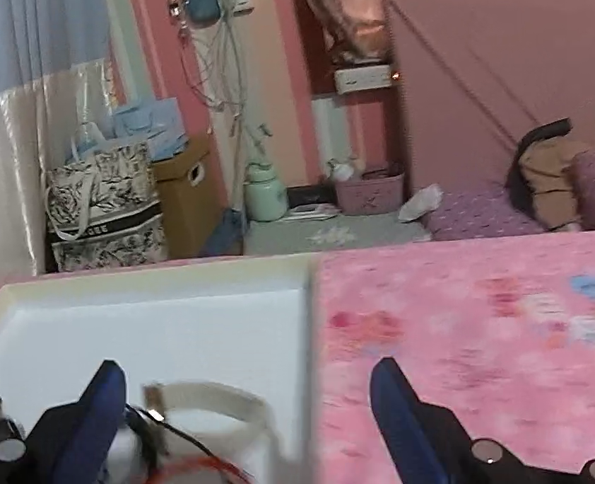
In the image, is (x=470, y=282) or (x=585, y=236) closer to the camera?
(x=470, y=282)

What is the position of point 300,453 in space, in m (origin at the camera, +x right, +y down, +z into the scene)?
(0.004, 0.122, 0.232)

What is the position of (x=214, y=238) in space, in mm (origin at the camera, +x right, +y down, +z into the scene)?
(-232, -9, 1207)

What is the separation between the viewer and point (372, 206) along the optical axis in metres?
1.177

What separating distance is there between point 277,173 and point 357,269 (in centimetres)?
91.7

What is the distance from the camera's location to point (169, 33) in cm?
108.9

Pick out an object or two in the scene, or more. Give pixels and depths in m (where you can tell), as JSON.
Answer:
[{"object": "patterned bag", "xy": [105, 207], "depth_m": 0.849}, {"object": "green bottle", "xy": [263, 194], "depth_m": 1.224}, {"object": "white band", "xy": [225, 398]}, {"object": "cardboard box", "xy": [184, 190], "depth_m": 1.056}]

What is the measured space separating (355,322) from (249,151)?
0.984 meters

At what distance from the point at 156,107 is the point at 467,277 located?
41.16 inches

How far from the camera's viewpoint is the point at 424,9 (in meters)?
0.961

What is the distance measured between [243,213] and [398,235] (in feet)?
1.641

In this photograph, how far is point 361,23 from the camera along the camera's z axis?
3.480 feet

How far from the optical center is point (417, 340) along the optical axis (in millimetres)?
293

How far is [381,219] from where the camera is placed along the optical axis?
1.139 metres

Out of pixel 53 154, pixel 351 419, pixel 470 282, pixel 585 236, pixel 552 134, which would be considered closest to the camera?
pixel 351 419

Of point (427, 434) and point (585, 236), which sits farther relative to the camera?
point (585, 236)

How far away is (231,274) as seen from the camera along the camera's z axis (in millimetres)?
372

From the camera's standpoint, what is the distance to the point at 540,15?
936 millimetres
